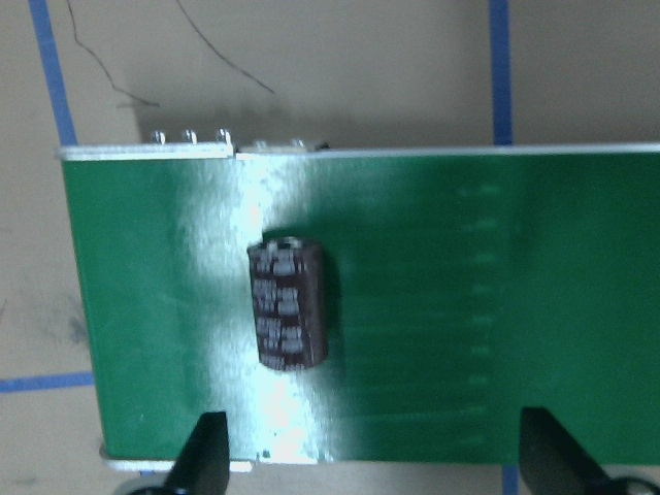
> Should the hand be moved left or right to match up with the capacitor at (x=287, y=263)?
Left.
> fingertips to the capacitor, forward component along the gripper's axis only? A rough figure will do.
2 inches.
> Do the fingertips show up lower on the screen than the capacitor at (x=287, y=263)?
Yes.
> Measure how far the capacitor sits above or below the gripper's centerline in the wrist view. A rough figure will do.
2 inches up.
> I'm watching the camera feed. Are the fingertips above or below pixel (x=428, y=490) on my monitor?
Above.
